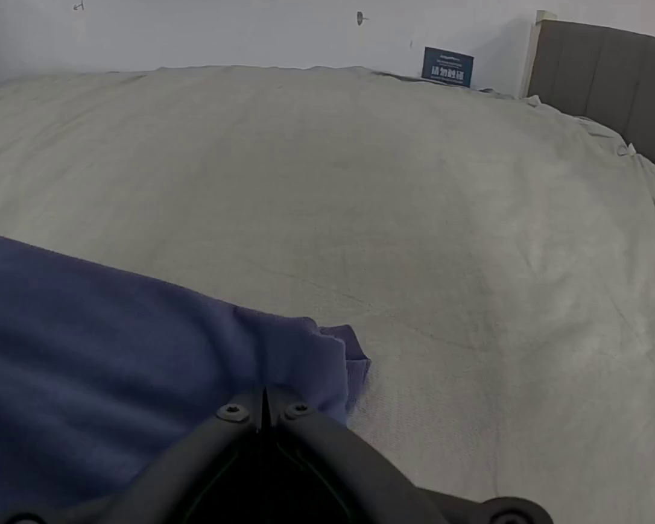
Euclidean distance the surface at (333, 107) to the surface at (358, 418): 17.1 inches.
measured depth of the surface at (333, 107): 18.1 inches.
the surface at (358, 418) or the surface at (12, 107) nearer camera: The surface at (358, 418).
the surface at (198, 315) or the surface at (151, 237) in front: The surface at (198, 315).
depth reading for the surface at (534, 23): 34.0 inches.
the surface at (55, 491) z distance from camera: 3.1 inches.
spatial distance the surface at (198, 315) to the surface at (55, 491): 3.7 inches.
